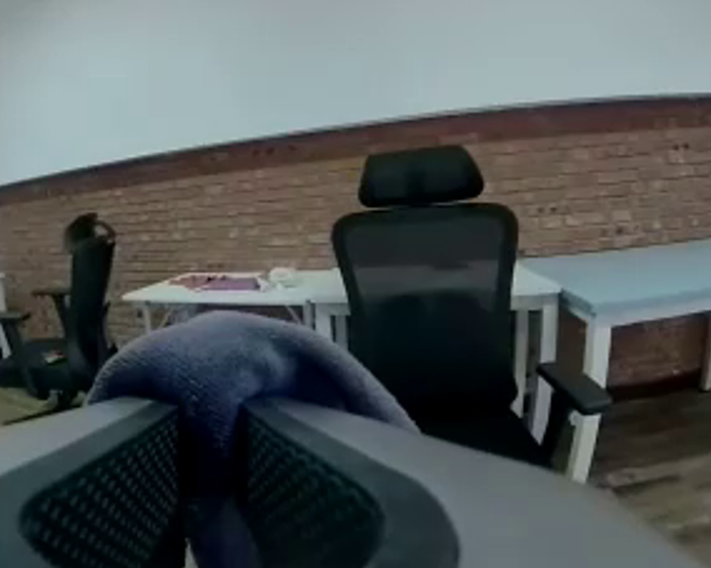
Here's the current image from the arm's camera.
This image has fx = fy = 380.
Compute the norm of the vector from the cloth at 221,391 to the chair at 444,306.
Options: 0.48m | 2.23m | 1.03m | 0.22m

1.03m

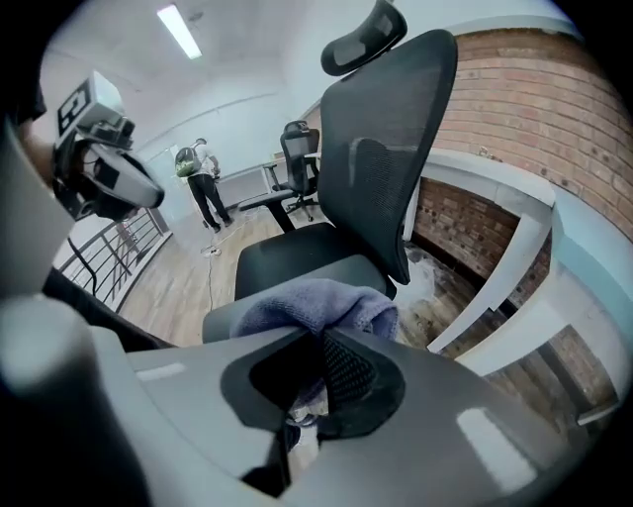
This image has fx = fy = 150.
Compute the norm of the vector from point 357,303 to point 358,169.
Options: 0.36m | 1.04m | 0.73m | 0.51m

0.36m

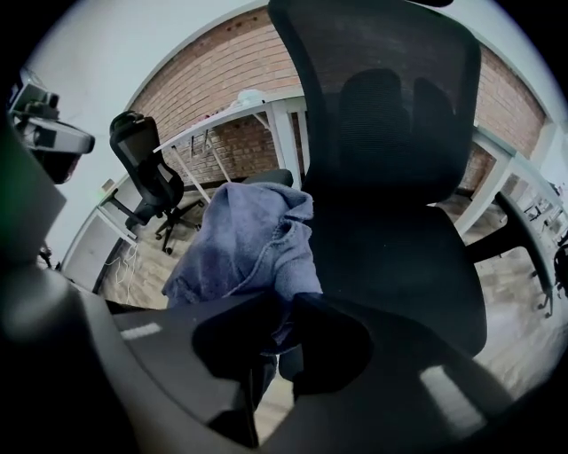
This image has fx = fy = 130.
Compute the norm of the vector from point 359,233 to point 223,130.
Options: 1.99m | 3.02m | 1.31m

1.31m

